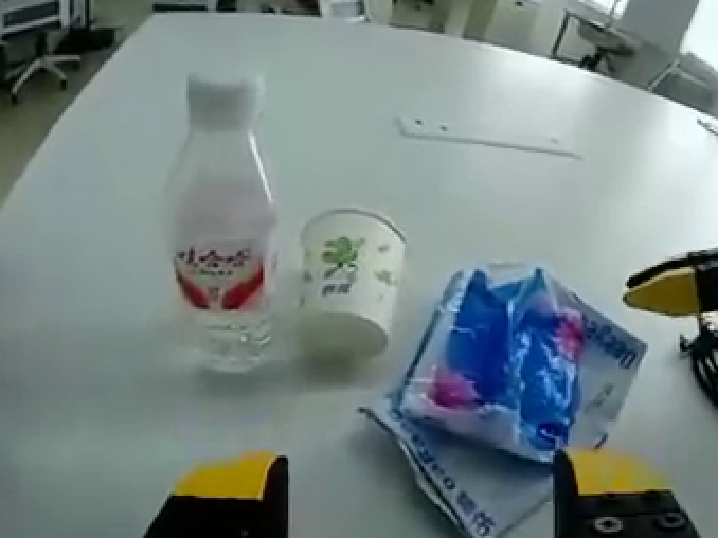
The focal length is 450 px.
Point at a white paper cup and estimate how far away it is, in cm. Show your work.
Location: (350, 246)
Endpoints: (350, 357), (354, 211)
Size in the image = sqrt((354 - 350)**2 + (357 - 211)**2) = 146 px
Actual size ~ 9.2 cm
Distance = focal length * actual size / size in the image = 450 * 9.2 / 146 = 28.4 cm
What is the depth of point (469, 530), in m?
0.198
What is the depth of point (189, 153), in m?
0.158
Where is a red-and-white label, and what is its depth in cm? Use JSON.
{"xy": [223, 276], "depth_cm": 18.8}
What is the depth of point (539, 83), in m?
0.911
